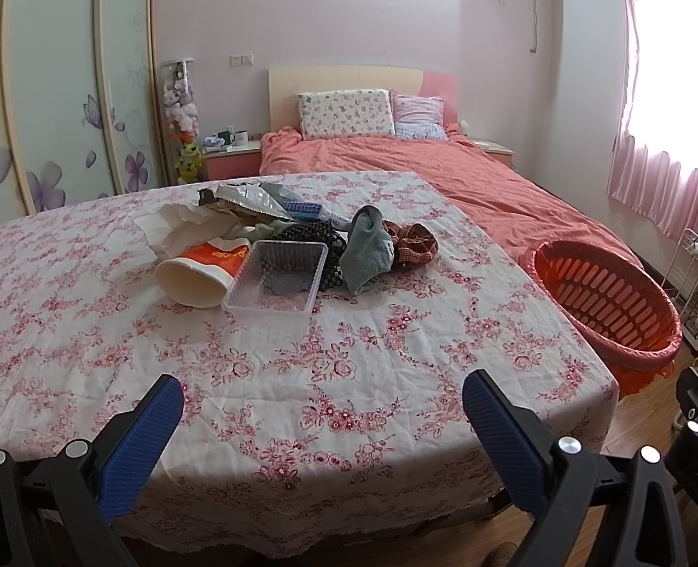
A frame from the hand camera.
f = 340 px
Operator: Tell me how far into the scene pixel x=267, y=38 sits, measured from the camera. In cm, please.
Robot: 194.7 cm
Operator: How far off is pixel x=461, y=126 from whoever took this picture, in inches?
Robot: 98.9 in
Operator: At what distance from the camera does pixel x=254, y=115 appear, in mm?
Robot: 2259 mm
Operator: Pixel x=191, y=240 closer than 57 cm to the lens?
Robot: yes
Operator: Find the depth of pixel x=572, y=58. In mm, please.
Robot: 2049 mm
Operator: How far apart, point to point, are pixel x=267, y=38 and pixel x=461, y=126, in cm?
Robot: 170.0 cm
